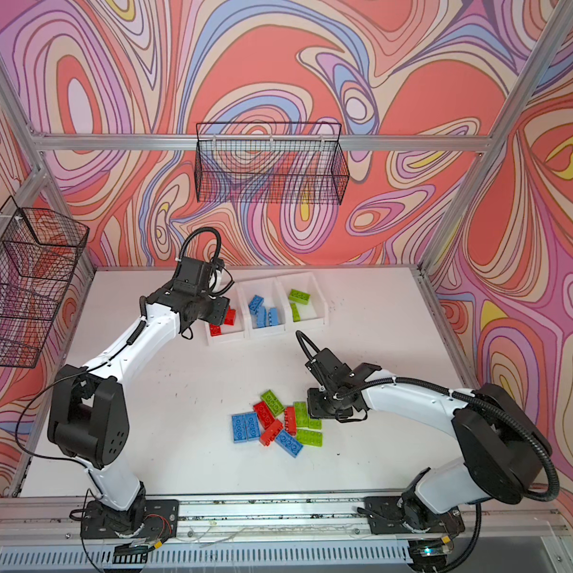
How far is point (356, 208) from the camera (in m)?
1.115
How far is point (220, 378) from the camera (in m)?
1.020
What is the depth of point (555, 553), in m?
0.713
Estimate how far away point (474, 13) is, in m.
0.748
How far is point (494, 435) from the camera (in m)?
0.451
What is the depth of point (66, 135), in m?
0.915
